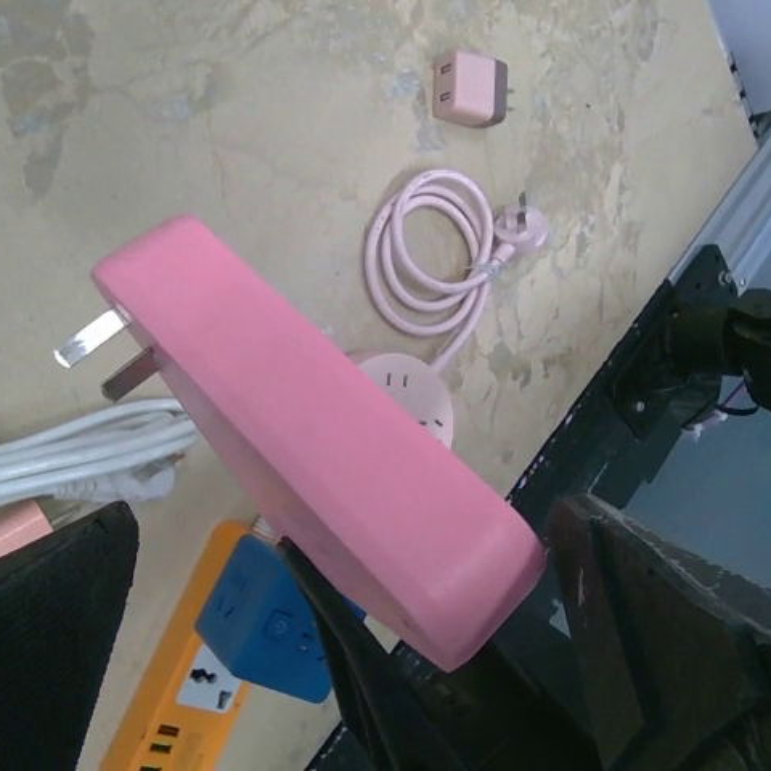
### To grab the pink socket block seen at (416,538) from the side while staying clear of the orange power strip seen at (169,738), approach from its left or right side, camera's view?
Right

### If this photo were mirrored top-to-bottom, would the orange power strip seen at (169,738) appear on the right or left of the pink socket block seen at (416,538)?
Left

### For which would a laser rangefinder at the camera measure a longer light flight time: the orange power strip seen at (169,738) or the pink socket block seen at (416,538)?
The orange power strip

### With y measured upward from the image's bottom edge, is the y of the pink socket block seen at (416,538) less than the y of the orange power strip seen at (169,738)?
No

